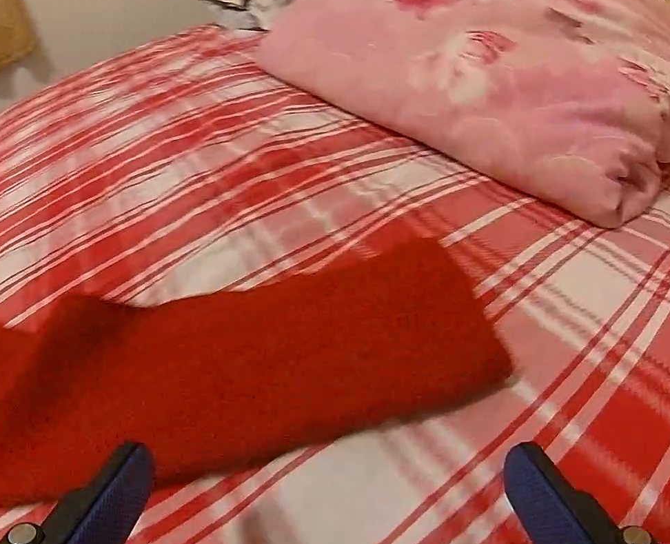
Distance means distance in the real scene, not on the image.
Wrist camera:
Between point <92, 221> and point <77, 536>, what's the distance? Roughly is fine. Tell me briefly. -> Best guess: 326mm.
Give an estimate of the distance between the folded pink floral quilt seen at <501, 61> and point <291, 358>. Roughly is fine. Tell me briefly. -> approx 282mm
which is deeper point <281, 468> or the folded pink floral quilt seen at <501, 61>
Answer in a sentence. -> I'd go with the folded pink floral quilt seen at <501, 61>.
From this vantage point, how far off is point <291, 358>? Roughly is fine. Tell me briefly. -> Estimated at 182mm.
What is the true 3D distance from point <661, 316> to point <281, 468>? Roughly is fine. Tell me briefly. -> Best guess: 199mm.
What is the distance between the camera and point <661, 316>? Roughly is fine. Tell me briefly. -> Close to 170mm.
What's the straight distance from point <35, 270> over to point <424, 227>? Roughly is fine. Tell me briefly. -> Straight line: 308mm.
